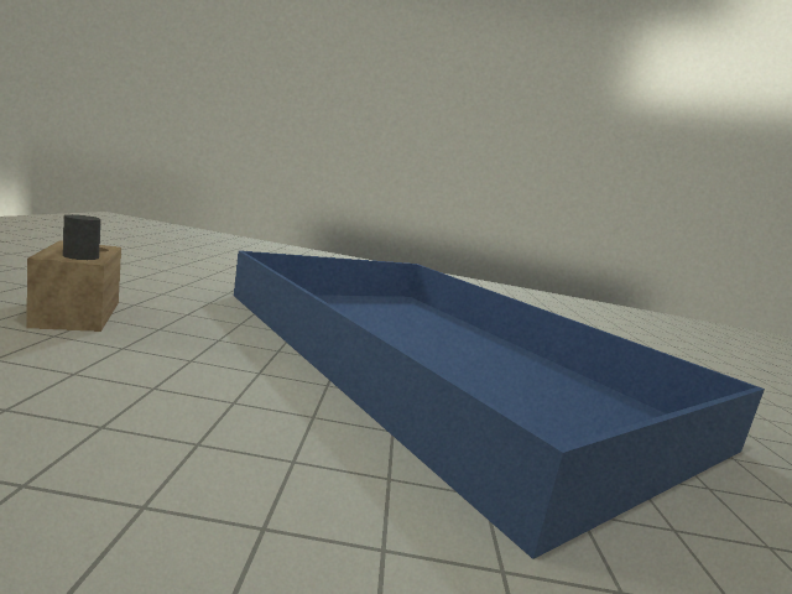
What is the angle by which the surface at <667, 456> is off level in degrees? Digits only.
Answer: 90
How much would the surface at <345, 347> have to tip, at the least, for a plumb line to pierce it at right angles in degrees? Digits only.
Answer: 90
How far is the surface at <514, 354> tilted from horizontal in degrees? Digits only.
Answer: 0
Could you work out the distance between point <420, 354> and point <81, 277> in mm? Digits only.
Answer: 228
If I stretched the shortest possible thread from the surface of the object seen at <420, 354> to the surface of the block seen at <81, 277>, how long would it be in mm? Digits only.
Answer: 95
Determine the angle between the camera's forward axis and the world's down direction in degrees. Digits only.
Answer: 78
